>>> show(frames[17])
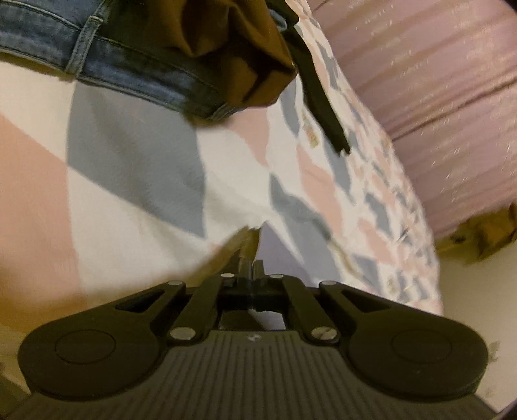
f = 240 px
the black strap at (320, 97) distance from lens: 48.0cm
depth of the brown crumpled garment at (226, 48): 15.7cm
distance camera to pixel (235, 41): 15.3cm
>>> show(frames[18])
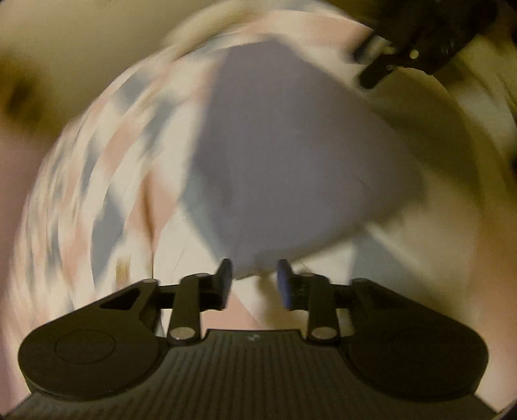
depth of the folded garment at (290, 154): 23.9cm
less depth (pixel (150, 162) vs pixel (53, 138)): Pixel (150, 162)
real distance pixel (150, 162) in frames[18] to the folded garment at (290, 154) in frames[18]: 27.7cm
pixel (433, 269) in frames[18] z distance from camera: 14.1cm
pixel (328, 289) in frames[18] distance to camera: 8.9cm
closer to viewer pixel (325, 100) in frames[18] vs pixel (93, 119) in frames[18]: Pixel (325, 100) in frames[18]
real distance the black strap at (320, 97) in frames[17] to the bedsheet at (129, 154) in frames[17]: 44.8cm
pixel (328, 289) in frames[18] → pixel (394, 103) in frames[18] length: 22.4cm
